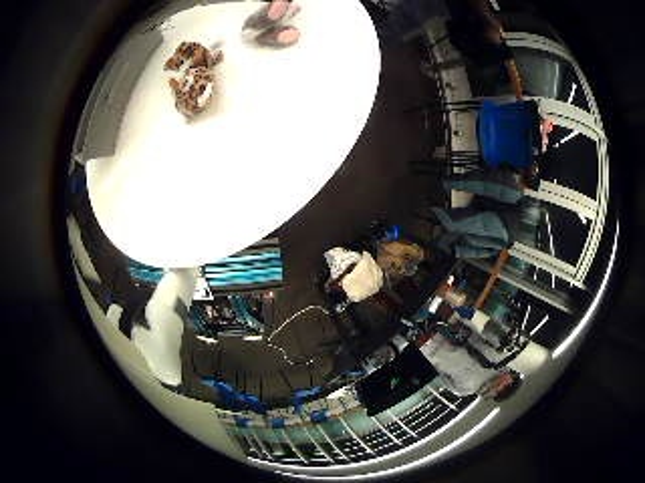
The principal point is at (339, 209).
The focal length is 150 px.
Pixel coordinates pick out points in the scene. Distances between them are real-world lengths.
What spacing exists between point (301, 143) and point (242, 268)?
367mm

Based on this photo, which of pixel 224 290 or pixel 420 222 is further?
pixel 420 222

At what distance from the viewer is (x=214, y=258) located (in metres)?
0.26

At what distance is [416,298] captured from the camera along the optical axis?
68.9 cm

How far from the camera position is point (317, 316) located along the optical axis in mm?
1508

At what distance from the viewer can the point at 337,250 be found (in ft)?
3.66

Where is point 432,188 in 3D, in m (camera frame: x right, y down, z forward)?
(1.138, -0.229, 1.746)

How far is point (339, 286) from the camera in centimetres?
112.9

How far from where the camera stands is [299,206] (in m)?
0.33

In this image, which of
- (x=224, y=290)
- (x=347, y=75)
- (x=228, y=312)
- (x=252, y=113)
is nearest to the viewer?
(x=252, y=113)

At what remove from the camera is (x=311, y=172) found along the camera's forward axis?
31.7 centimetres

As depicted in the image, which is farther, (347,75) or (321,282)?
(321,282)

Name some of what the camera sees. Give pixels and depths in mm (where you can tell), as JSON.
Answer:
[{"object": "table", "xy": [242, 162], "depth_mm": 250}, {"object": "pinkish toy", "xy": [275, 21]}, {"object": "blue chair", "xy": [508, 131]}]

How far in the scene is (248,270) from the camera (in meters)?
0.36

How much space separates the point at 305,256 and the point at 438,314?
1.12 m

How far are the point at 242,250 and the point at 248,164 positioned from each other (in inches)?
9.29

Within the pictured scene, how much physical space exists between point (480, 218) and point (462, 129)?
166.1cm

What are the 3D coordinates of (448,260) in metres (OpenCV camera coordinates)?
(0.629, 0.325, 0.755)
